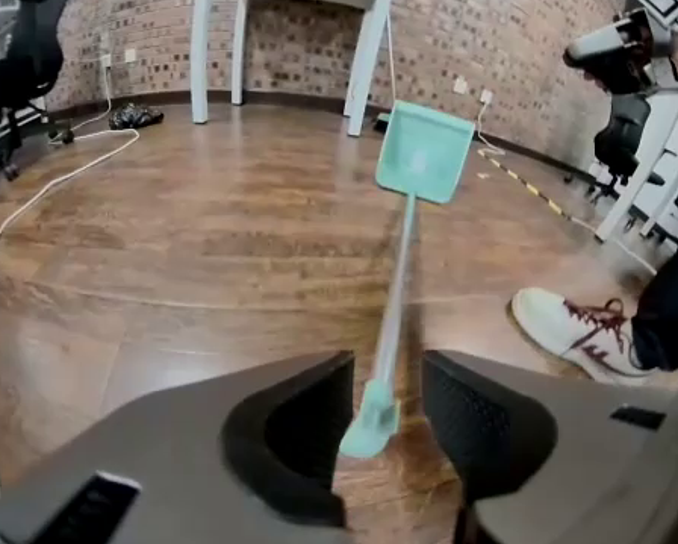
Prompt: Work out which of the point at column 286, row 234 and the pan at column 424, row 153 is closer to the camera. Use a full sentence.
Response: Of the point at column 286, row 234 and the pan at column 424, row 153, the one in front from the camera's view is the point at column 286, row 234.

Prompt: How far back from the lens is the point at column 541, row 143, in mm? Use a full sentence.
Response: From the lens, the point at column 541, row 143 is about 1420 mm away.

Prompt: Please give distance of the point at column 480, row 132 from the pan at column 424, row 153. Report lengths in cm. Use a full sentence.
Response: As the crow flies, the point at column 480, row 132 to the pan at column 424, row 153 is 144.5 cm.

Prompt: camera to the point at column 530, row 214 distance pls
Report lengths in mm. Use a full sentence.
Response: Along the camera's viewing axis, the point at column 530, row 214 is 636 mm out.

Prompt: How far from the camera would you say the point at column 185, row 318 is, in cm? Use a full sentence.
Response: The point at column 185, row 318 sits 29.2 cm from the camera.

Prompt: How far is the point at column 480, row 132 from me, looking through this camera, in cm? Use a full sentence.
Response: From where the picture was taken, the point at column 480, row 132 is about 140.3 cm away.

